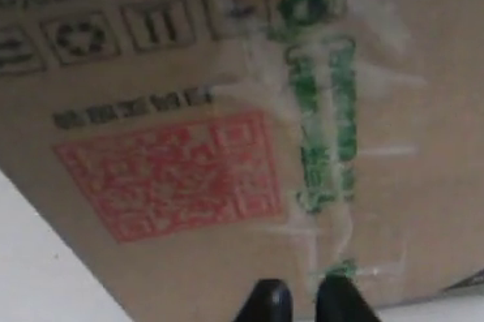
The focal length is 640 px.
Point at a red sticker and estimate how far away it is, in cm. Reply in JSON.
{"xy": [172, 174], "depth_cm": 14.1}
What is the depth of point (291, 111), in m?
0.130
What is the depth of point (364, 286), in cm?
21.6
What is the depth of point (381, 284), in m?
0.217
